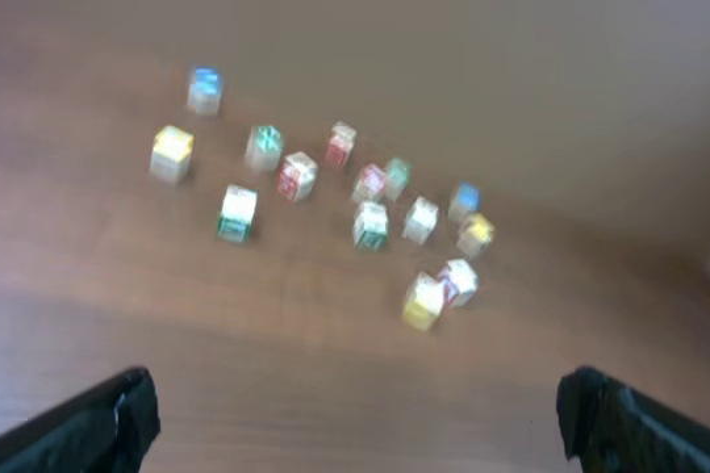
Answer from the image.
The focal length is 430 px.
In a sideways sweep starting at the far right edge of the camera view, does the gripper line up with the green-and-white cube located at (239, 199) before or after its current spot?
A. before
B. after

B. after

If the gripper moved a little to the left in this view, would it get closer to the green-and-white cube located at (239, 199)?
A. no
B. yes

B. yes

Which side of the image centre has room free of the cream cube located at (172, 142), left or right?
A. right
B. left

A. right

